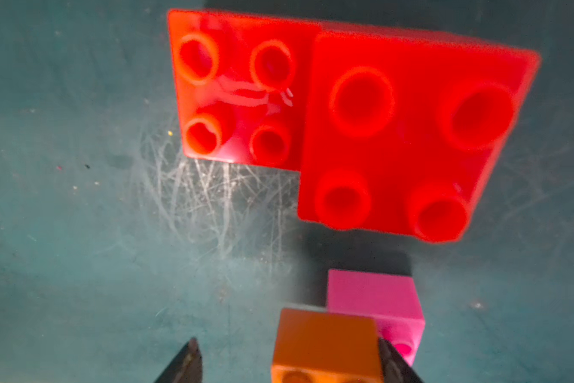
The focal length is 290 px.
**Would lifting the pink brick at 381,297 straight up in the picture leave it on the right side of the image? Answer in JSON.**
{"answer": "yes"}

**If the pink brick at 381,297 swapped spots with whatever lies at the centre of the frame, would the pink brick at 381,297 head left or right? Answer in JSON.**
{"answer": "left"}

